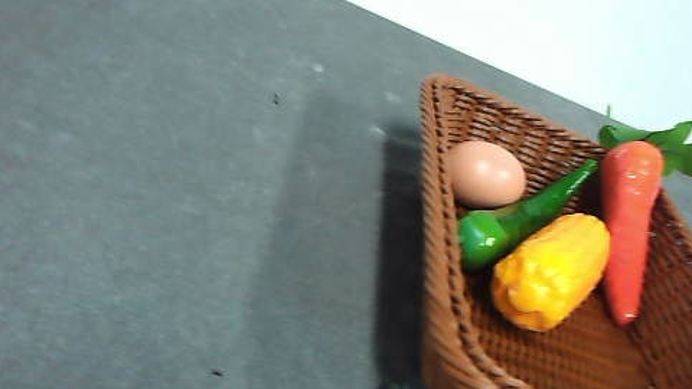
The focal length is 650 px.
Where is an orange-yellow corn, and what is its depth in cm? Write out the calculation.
Location: (552, 270)
Opposite edges: (528, 239), (581, 303)
Apparent size = sqrt((581 - 528)^2 + (303 - 239)^2) = 83 px
Physical size ≈ 4.4 cm
Depth = focal length * physical size / apparent size = 650 * 4.4 / 83 = 34.5 cm
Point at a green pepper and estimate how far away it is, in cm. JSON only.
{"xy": [513, 221], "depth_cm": 38.6}
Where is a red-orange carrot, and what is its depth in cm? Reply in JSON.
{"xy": [632, 224], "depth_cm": 43.1}
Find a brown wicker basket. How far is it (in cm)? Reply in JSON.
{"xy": [578, 372], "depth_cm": 35.4}
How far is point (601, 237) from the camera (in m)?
0.398
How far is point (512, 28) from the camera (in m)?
0.739
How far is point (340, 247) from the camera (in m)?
0.365
